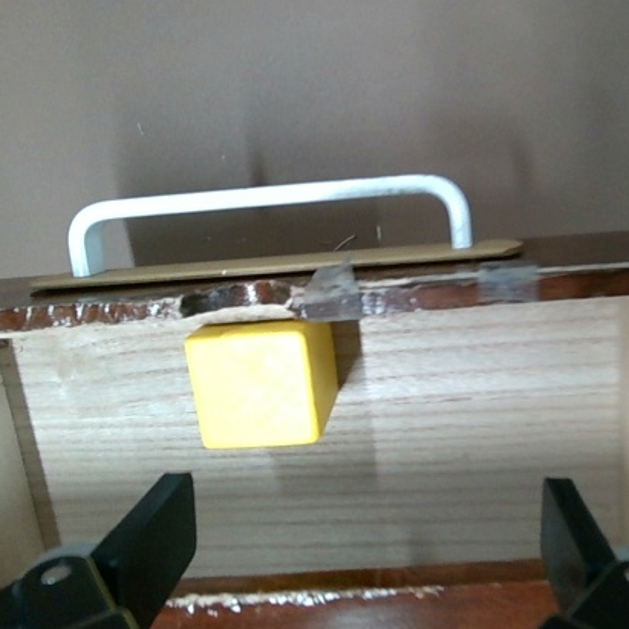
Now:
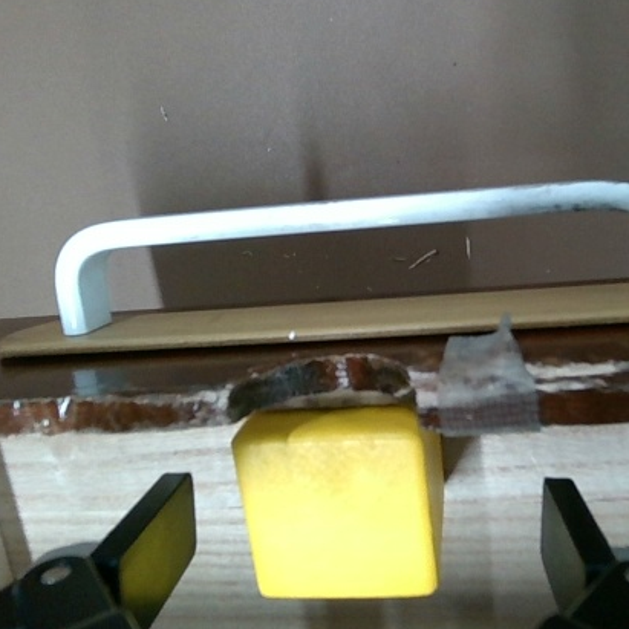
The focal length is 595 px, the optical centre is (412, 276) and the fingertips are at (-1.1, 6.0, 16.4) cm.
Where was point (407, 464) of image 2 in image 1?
[296, 353]
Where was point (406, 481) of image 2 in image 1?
[296, 364]
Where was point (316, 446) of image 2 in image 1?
[239, 341]
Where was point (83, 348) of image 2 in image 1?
[87, 283]
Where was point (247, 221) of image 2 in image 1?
[197, 201]
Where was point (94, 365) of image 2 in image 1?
[94, 293]
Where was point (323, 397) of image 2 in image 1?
[244, 312]
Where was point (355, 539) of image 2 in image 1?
[265, 405]
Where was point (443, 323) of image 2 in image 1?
[318, 263]
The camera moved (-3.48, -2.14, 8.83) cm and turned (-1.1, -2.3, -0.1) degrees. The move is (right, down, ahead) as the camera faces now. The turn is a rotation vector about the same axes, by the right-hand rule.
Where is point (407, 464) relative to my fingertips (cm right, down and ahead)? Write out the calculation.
Same point in image 1: (296, 353)
Lens distortion: small
Without the rotation = (296, 353) rotated by (1.1, 2.3, 0.1) degrees = (321, 341)
Disparity in y = 341 - 464 = -123 px
Pixels from centre = 341 - 276 = 65 px
Depth = (focal length · move down - pixels from centre · move ahead) / disparity = (595 · (-2.14) - 65 · 8.83) / (-123) = (-1273.3 - 573.95) / (-123) = -1847.25 / (-123) = 15.0 cm
Right of the camera = (x - centre x) · depth / focal length = (407 - 412) · 15.0 / 595 = -0.1 cm
Down from the camera = (y - centre y) · depth / focal length = (464 - 276) · 15.0 / 595 = 4.7 cm
From the fingertips = (right, down, depth) - fingertips = (-0.1, 4.7, 15.0) - (-1.1, 6.0, 16.4) = (1.0, -1.3, -1.4) cm
If I closed now, would that point be between the fingertips? maybe
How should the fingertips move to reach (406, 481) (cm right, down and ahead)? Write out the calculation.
Same point in image 1: (296, 364)
Lens distortion: small
Without the rotation = (296, 364) rotated by (1.1, 2.3, 0.1) degrees = (321, 352)
Disparity in y = 352 - 481 = -129 px
Pixels from centre = 352 - 276 = 76 px
Depth = (focal length · move down - pixels from centre · move ahead) / disparity = (595 · (-2.14) - 76 · 8.83) / (-129) = (-1273.3 - 671.08) / (-129) = -1944.38 / (-129) = 15.1 cm
Right of the camera = (x - centre x) · depth / focal length = (406 - 412) · 15.1 / 595 = -0.2 cm
Down from the camera = (y - centre y) · depth / focal length = (481 - 276) · 15.1 / 595 = 5.2 cm
From the fingertips = (right, down, depth) - fingertips = (-0.2, 5.2, 15.1) - (-1.1, 6.0, 16.4) = (0.9, -0.8, -1.3) cm
If I closed now, would that point be between the fingertips? yes
